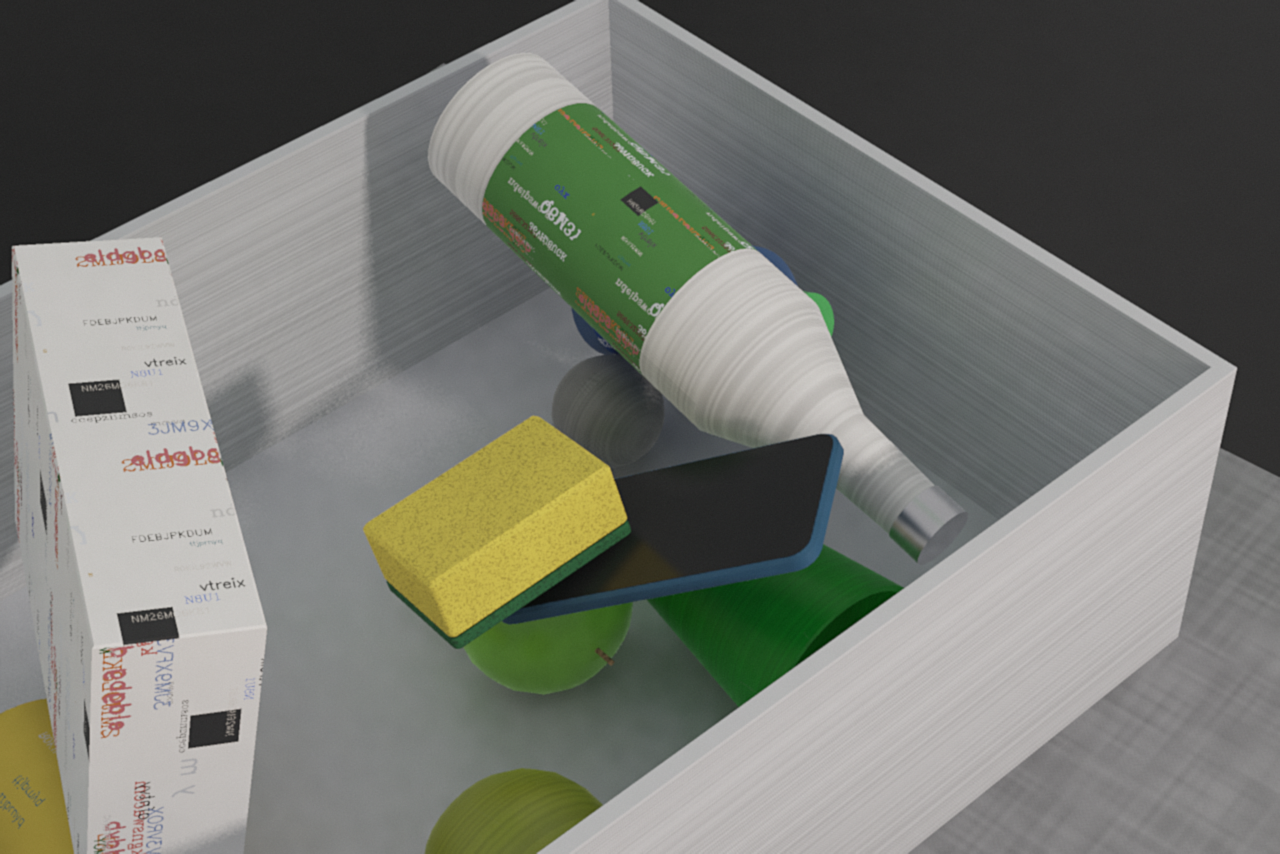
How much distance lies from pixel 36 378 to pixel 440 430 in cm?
33.6

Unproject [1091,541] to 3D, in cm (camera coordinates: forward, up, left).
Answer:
(90.7, -4.7, -18.6)

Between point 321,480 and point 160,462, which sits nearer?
point 160,462

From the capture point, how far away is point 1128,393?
3.163 ft

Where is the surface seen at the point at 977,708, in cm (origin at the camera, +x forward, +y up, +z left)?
(91.8, -11.7, -14.0)

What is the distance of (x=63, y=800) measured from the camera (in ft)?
2.92

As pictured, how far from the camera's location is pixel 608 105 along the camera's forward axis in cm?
117.4

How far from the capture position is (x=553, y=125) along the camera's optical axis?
3.276 feet

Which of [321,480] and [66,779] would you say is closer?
[66,779]

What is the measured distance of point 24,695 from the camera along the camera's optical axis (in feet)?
3.35

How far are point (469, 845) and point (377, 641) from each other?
19.6 centimetres

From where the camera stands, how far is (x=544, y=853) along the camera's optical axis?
0.75 meters

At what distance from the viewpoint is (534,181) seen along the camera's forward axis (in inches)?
39.02

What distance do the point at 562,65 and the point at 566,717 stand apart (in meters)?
0.34

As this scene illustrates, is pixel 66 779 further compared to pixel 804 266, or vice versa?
pixel 804 266

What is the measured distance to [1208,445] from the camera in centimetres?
93.7

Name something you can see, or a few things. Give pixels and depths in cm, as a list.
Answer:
- sponge [497,530]: 89.0 cm
- bottle [670,284]: 95.7 cm

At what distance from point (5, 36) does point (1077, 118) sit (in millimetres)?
1239
